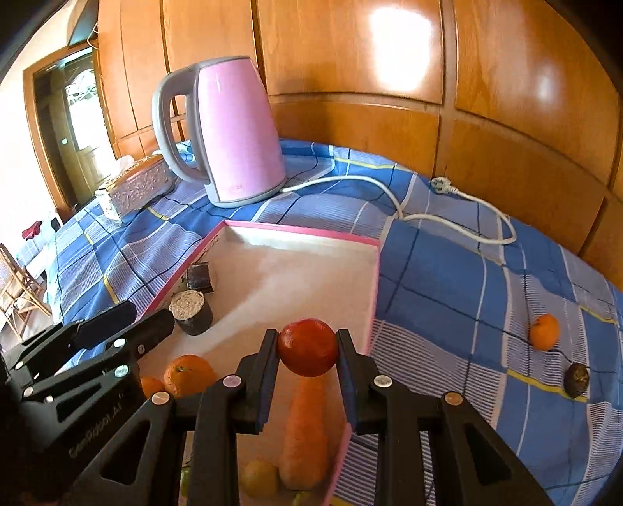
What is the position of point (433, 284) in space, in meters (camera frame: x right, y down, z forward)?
(0.134, 0.014, 0.229)

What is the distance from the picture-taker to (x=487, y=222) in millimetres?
289

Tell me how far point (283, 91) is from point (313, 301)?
0.457m

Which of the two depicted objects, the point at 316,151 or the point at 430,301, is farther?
the point at 316,151

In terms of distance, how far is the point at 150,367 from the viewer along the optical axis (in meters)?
0.170

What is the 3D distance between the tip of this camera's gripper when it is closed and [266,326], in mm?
83

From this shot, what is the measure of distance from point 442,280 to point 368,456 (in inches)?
7.46

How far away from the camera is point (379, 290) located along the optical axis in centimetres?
22.8

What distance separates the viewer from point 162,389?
5.39 inches

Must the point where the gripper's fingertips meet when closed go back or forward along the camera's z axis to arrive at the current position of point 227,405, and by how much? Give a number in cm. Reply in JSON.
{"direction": "back", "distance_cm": 6.4}

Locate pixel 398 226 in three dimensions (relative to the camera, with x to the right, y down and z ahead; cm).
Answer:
(11.1, -5.4, 27.1)

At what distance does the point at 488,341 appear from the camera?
0.581 feet

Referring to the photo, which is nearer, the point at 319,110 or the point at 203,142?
the point at 203,142

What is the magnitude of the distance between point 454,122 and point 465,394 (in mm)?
404

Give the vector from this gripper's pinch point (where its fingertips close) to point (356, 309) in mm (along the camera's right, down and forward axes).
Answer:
(43, -2, 80)

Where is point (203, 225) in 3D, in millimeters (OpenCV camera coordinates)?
(-156, -69, 333)

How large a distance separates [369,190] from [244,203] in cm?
20.5

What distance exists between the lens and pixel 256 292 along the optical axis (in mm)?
231

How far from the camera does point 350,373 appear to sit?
0.084m

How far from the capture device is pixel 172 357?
179mm

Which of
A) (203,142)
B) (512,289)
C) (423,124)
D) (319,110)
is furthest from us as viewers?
(319,110)

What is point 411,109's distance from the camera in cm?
32.0

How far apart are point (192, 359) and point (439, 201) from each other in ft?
1.312

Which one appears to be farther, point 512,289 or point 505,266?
point 505,266

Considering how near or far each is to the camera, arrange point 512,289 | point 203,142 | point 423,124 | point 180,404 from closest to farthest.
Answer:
point 180,404 → point 512,289 → point 203,142 → point 423,124

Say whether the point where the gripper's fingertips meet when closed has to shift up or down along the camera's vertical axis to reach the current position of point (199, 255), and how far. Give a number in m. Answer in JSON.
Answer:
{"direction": "up", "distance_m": 0.054}

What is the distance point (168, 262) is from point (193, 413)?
26.7 centimetres
